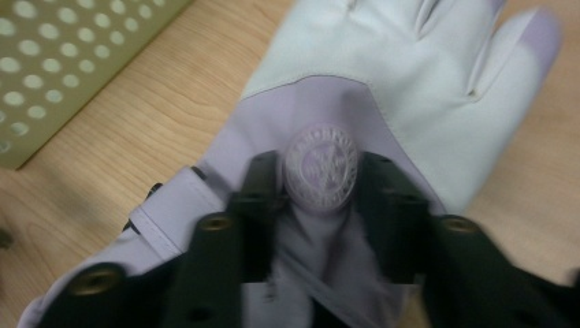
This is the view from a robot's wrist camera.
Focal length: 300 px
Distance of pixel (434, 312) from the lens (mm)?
66 mm or so.
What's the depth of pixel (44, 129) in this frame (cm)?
Looks like 20.6 cm.
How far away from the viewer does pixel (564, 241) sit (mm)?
Roughly 142 mm.
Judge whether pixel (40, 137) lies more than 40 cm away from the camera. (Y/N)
N
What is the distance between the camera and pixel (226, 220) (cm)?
It's roughly 7.1 cm from the lens.
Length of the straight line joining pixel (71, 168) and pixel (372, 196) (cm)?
I get 20.8 cm.
